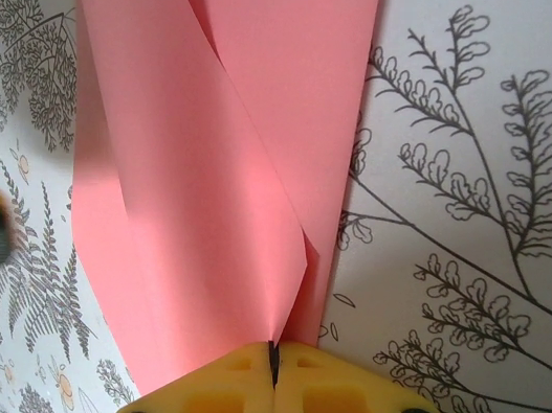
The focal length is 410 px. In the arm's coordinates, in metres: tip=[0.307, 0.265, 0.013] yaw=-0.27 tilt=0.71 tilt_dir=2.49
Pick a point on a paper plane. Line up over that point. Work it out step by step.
Paper plane: pixel (214, 167)
Going straight down, the gripper lands at: (281, 358)
Error right in the picture ~ -0.013 m
Error up in the picture ~ 0.044 m
Picture right, in the arm's axes = (cos(yaw), sin(yaw)) = (cos(-0.27), sin(-0.27)) = (0.964, -0.267)
Picture up, in the arm's axes = (-sin(yaw), cos(yaw)) = (0.267, 0.964)
Move = error right * picture right + error up * picture up = -0.013 * (0.964, -0.267) + 0.044 * (0.267, 0.964) = (-0.001, 0.046) m
Target = tip + move = (0.307, 0.265) + (-0.001, 0.046) = (0.306, 0.311) m
Distance to move = sqrt((-0.001)**2 + 0.046**2) = 0.046 m
Lined up to begin with (within 0.02 m)? 0.046 >= 0.02, so no
